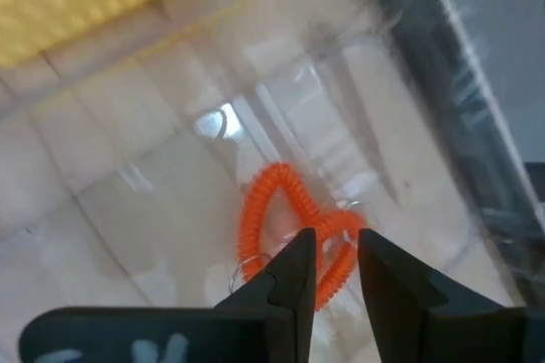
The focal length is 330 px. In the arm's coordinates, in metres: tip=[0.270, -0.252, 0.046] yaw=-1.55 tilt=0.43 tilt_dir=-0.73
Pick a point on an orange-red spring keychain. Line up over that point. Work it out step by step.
Orange-red spring keychain: pixel (337, 222)
Where the gripper would land: (298, 216)
Error right in the image: about 0.019 m
Error up in the image: about -0.003 m
Image right, in the arm's axes = (cos(yaw), sin(yaw)) = (cos(-1.55), sin(-1.55)) = (0.021, -1.000)
Image up, in the arm's axes = (-sin(yaw), cos(yaw)) = (1.000, 0.021)
Move = error right * image right + error up * image up = 0.019 * (0.021, -1.000) + (-0.003) * (1.000, 0.021) = (-0.003, -0.019) m
Goal = tip + move = (0.270, -0.252) + (-0.003, -0.019) = (0.267, -0.271) m
Length of the move = sqrt((-0.003)^2 + (-0.019)^2) = 0.019 m
Lined up before the move (within 0.02 m)? 0.019 < 0.02, so yes
